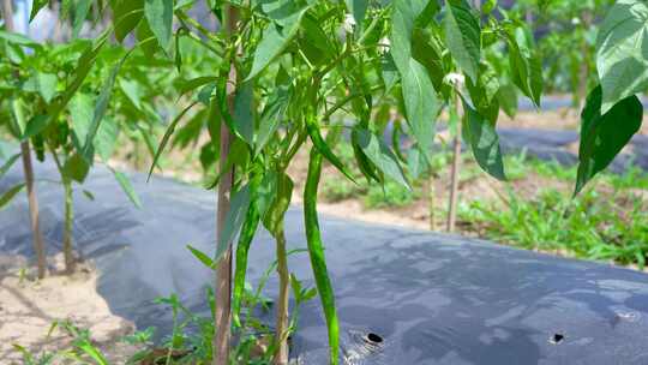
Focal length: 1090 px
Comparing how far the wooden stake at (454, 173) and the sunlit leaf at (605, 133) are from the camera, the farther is the wooden stake.
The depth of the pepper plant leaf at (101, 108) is 0.94m.
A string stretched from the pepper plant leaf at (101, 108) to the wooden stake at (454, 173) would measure 1.05m.
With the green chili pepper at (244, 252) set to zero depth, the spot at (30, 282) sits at 0.78m.
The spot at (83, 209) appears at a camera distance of 2.00m.
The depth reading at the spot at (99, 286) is 1.69m.
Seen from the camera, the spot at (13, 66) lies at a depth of 1.57m.
